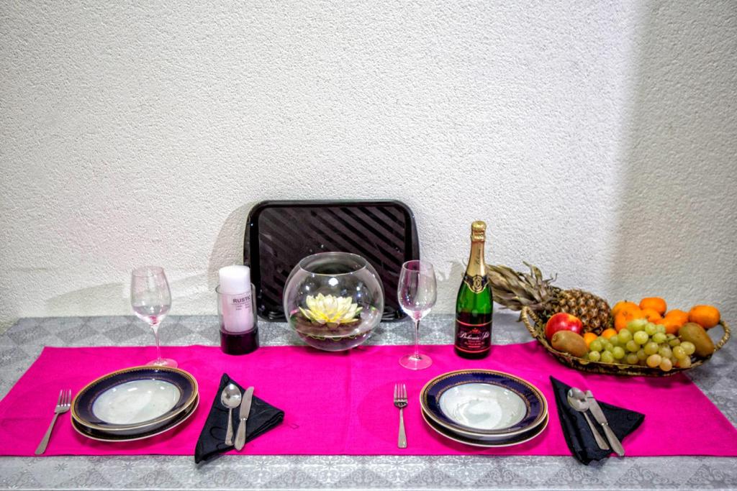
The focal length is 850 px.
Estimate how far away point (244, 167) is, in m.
1.995
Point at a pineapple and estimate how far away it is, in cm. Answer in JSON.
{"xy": [547, 297], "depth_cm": 194.3}
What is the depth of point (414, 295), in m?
1.811
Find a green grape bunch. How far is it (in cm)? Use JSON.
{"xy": [643, 347], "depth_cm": 174.7}
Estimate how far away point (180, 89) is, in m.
1.936
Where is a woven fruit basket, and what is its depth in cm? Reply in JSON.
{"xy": [607, 367], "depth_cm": 176.4}
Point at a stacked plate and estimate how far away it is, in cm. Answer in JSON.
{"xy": [134, 404], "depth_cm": 164.7}
